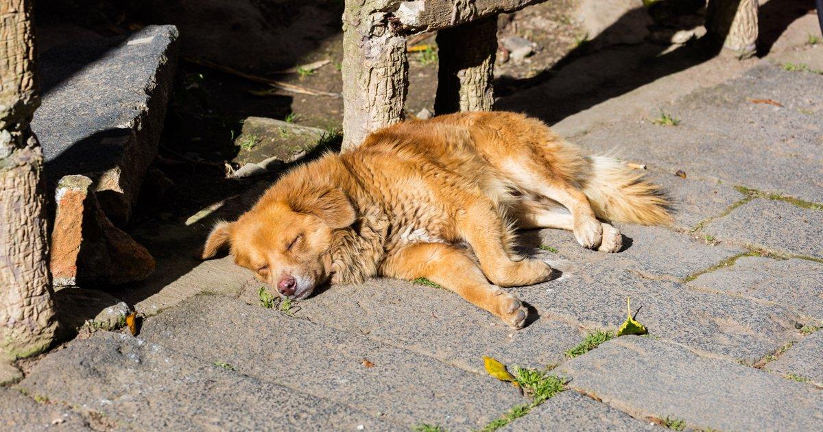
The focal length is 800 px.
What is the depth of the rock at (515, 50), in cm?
876.6
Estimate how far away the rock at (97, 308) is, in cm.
389.5
